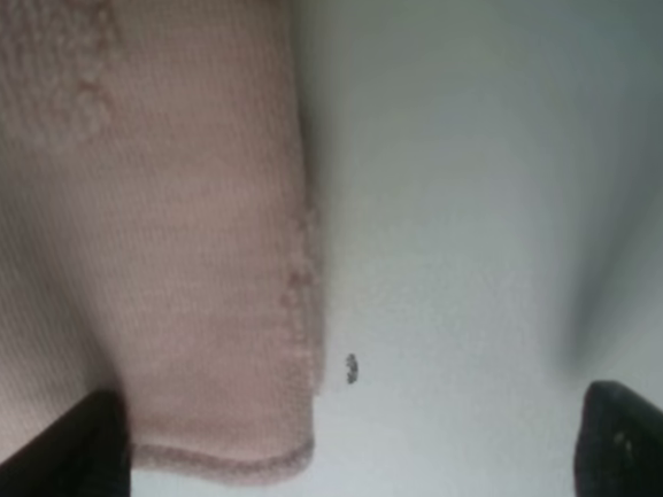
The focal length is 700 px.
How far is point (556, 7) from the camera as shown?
10.4cm

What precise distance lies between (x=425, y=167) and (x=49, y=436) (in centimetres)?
6.9

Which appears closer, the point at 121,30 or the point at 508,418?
the point at 121,30

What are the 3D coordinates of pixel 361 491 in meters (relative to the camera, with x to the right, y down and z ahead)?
(0.006, 0.051, 0.147)

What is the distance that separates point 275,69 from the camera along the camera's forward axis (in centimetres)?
10.1

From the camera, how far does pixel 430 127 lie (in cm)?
11.2

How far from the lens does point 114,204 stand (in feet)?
0.362

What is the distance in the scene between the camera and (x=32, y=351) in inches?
4.71

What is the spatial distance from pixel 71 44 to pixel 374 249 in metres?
0.058

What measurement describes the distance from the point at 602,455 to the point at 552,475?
0.155 ft

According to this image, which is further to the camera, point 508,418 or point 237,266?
point 508,418

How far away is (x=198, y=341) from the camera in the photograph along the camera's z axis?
0.120 meters

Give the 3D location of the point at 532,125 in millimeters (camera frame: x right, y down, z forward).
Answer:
(32, -20, 112)

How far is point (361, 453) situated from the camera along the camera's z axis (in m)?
0.143

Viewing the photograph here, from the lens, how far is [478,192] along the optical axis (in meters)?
0.117

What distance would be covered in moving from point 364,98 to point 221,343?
48 millimetres

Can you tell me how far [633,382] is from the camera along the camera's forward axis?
5.27 inches

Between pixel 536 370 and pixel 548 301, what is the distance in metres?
0.015

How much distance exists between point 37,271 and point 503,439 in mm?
93

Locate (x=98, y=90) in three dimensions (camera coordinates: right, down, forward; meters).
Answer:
(-0.034, -0.023, 0.101)

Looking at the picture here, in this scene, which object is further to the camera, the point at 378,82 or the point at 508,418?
the point at 508,418
